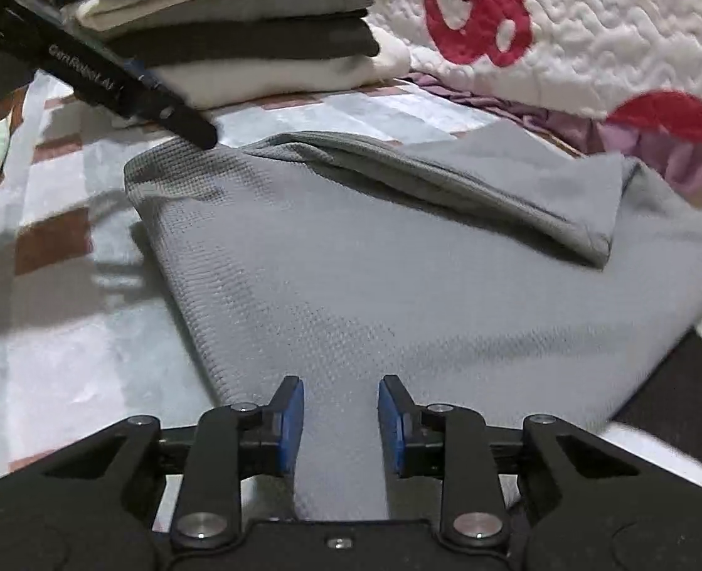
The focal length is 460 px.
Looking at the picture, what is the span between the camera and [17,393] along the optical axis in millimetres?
160

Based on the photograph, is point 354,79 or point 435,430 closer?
point 435,430

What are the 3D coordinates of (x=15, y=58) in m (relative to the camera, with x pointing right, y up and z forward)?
(-0.129, 0.089, 0.129)

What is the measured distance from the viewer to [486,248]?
224 millimetres

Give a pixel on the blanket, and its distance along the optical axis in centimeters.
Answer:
(56,327), 19.4 centimeters

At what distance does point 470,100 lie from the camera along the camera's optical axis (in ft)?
1.707

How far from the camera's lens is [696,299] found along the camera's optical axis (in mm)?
211

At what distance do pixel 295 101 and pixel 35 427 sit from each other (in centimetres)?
44.2

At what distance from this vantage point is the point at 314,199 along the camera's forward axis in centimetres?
24.1

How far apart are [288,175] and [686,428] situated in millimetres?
240

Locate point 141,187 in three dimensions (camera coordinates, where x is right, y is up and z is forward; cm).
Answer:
(-11.1, 5.3, 22.7)

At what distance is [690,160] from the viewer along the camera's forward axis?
32.0 centimetres

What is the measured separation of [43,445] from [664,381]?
269mm

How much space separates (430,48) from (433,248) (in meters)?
0.497

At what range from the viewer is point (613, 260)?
23.5 centimetres

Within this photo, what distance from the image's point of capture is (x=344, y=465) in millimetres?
133

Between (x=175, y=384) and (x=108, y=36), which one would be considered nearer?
(x=175, y=384)

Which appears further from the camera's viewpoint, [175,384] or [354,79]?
[354,79]

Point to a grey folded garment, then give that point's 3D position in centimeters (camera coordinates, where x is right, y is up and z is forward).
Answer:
[407,289], at (2.3, -0.2, 19.3)
